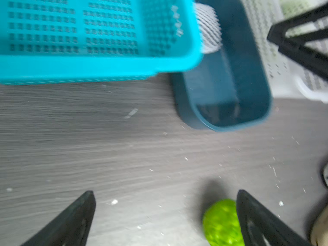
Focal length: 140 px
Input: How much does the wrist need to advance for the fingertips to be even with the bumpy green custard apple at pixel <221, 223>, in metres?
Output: 0.047
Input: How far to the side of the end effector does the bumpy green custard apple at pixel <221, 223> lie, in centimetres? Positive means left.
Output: -7.7
